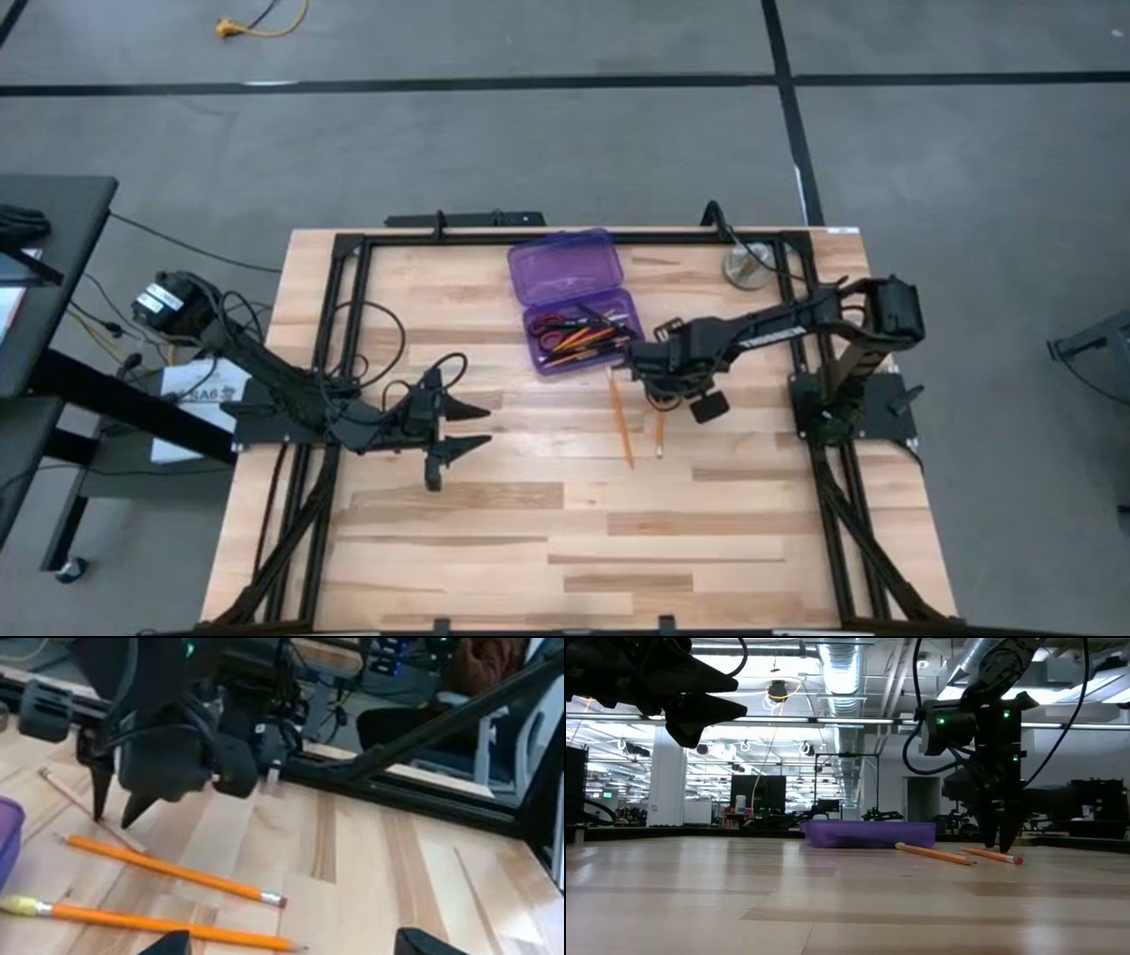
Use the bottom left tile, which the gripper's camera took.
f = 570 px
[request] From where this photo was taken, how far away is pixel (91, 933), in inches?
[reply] 13.8
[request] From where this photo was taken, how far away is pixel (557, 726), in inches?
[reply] 26.2
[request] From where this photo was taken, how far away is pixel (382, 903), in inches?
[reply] 18.8
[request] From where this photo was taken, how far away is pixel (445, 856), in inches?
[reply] 23.7
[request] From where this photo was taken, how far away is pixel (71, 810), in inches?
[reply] 19.4
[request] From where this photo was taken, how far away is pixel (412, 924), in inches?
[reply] 18.1
